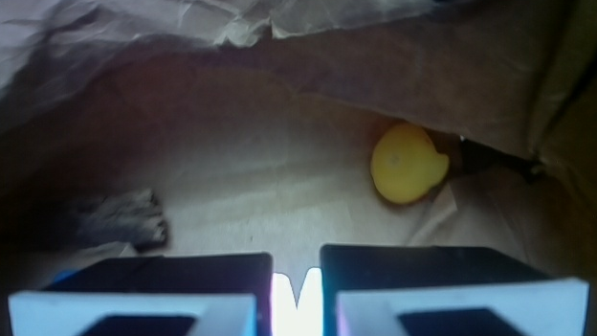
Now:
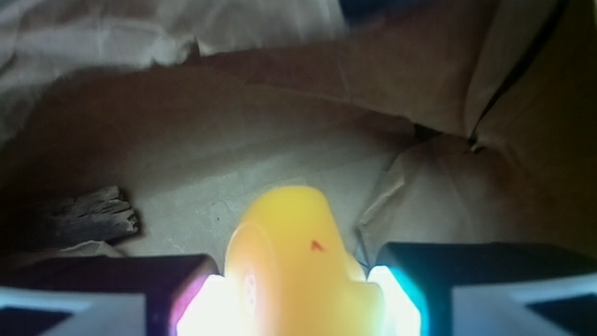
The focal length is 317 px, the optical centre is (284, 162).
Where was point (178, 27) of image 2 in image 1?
[255, 10]
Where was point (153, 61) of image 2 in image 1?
[226, 40]
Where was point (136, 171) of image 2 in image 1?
[172, 179]
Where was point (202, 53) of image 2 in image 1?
[274, 36]
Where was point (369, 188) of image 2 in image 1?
[414, 218]
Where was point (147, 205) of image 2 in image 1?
[177, 216]
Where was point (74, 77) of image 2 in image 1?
[148, 42]
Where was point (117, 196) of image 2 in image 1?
[149, 199]
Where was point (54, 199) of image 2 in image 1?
[82, 196]
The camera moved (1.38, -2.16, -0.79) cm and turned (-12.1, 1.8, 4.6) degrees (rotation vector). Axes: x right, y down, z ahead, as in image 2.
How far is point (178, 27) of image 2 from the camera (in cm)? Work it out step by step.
Same point in image 1: (255, 10)
Lens distortion: small
With the camera's turn undone = (255, 10) rotated by (12.1, -1.8, -4.6) degrees = (223, -80)
Disparity in y = -80 - 27 = -107 px
Pixels from centre = -80 - 162 = -242 px
Depth = (focal length · move down - pixels from centre · move ahead) / disparity = (317 · (-2.16) - (-242) · (-0.79)) / (-107) = (-684.72 - 191.18) / (-107) = -875.9 / (-107) = 8.2 cm
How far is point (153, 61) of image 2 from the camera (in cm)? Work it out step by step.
Same point in image 1: (226, 40)
Lens distortion: small
With the camera's turn undone = (226, 40) rotated by (12.1, -1.8, -4.6) degrees = (195, -40)
Disparity in y = -40 - 61 = -101 px
Pixels from centre = -40 - 162 = -202 px
Depth = (focal length · move down - pixels from centre · move ahead) / disparity = (317 · (-2.16) - (-202) · (-0.79)) / (-101) = (-684.72 - 159.58) / (-101) = -844.3 / (-101) = 8.4 cm
